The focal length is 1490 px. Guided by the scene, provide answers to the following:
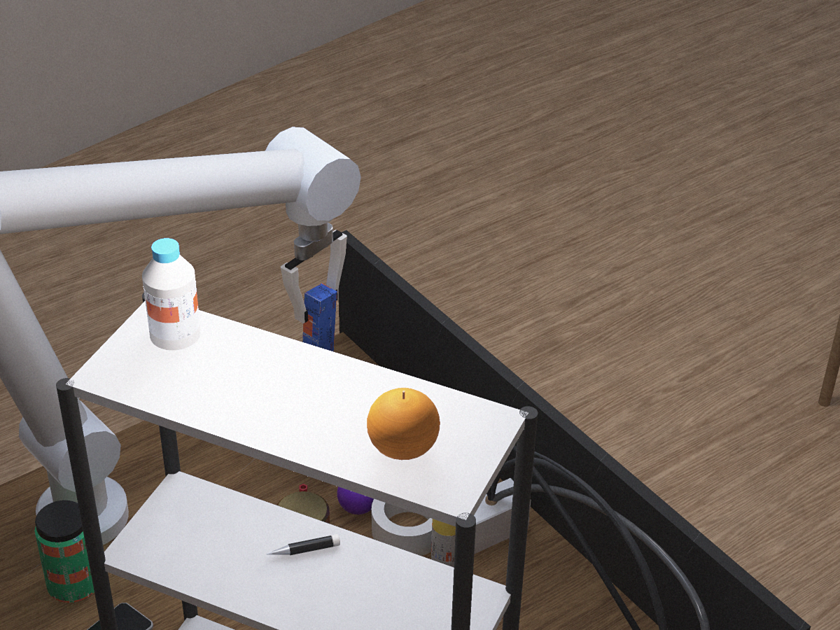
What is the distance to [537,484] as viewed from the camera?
7.338 ft

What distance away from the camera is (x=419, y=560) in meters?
1.877

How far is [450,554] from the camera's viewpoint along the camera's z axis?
2.236m

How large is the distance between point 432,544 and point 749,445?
4.649 ft

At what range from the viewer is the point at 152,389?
1677 millimetres

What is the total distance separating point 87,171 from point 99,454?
17.85 inches

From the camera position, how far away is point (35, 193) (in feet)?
6.316

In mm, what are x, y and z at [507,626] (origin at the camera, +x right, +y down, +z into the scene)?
(110, 391, 1875)

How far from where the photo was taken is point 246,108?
4.564 m

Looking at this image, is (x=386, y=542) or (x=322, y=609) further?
(x=386, y=542)

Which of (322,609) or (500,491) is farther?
(500,491)

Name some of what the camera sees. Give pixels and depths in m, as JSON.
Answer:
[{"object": "bottle", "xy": [171, 297], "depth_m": 1.681}]

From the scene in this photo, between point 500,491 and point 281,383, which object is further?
point 500,491

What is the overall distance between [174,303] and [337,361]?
0.196 m

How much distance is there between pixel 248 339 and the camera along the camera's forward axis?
5.729 ft

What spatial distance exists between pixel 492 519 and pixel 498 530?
0.120 feet

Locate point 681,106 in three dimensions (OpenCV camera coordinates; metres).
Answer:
(0.807, -0.643, 4.609)

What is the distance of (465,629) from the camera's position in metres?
1.626
